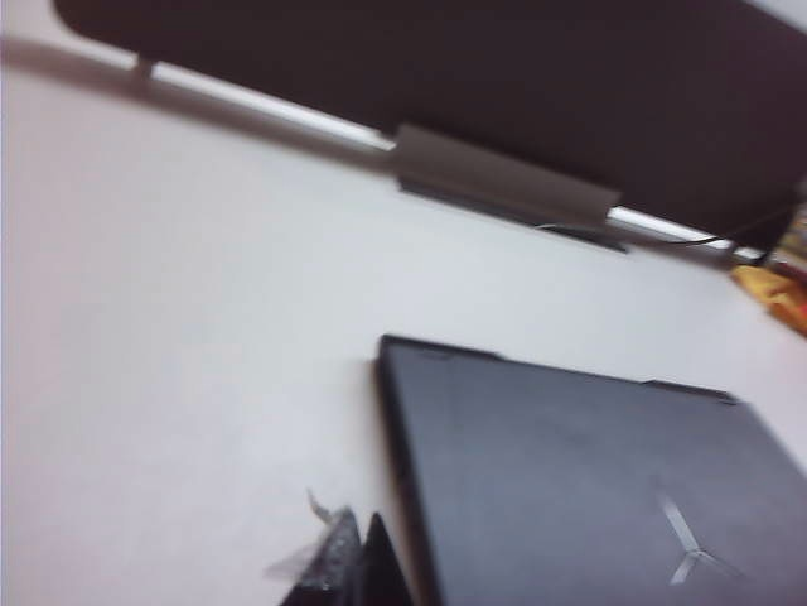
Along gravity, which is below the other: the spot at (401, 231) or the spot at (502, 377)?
The spot at (401, 231).

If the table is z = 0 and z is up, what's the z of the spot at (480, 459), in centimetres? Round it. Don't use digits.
Two centimetres.

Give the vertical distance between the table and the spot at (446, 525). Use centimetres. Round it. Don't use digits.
Two centimetres.

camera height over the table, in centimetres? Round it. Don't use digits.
Twenty-six centimetres.

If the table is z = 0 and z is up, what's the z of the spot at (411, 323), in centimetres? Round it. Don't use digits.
Zero centimetres.

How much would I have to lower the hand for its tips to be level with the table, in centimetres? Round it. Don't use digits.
Eighteen centimetres.

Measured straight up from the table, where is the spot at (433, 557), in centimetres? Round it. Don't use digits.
Two centimetres.

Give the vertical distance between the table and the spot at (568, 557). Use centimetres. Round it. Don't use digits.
Two centimetres.

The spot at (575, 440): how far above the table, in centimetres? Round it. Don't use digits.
Two centimetres.

